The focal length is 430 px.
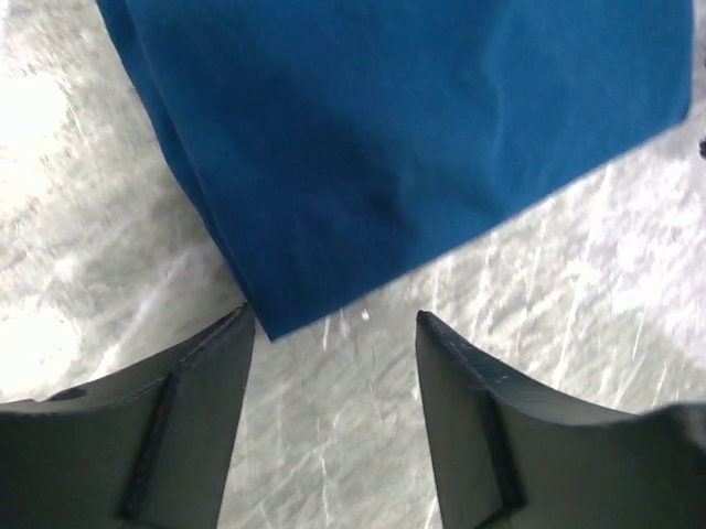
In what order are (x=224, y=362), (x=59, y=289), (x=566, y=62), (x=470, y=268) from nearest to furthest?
(x=224, y=362) → (x=59, y=289) → (x=566, y=62) → (x=470, y=268)

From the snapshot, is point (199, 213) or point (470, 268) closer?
point (199, 213)

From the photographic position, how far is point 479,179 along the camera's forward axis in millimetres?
170

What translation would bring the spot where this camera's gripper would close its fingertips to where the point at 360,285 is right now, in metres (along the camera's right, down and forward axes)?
(0.009, -0.010, 0.022)

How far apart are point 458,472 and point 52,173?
0.444ft

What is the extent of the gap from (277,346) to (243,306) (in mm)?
32

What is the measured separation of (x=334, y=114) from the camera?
145 millimetres

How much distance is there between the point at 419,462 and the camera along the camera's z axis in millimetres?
235

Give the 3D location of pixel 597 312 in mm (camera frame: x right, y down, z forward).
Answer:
(152, 28, 264)

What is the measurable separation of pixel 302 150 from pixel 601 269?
20.0cm

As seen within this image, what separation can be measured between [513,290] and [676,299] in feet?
0.542

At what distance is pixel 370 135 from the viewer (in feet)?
0.494

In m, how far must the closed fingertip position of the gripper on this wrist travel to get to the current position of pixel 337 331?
0.037

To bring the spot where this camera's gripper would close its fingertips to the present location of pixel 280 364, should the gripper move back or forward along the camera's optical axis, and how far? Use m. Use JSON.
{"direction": "forward", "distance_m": 0.029}

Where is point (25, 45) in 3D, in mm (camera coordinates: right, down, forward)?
(-87, -59, 114)

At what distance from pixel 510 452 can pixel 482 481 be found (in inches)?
0.61

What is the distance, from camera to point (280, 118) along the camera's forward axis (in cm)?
14.1

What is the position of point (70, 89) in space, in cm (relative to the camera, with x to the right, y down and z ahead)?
(-8.0, -5.0, 12.1)

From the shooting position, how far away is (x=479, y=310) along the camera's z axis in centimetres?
21.8

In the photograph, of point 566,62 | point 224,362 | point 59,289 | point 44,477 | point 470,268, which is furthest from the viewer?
point 470,268

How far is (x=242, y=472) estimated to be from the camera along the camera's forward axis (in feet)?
0.611

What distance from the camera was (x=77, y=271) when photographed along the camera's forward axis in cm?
13.6

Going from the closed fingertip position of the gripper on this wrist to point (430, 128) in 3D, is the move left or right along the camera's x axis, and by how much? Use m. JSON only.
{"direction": "right", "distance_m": 0.035}

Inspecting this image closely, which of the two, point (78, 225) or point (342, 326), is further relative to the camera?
point (342, 326)

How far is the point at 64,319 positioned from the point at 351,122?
114mm

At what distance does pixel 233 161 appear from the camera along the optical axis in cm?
14.0

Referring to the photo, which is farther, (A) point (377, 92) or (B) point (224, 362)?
(A) point (377, 92)
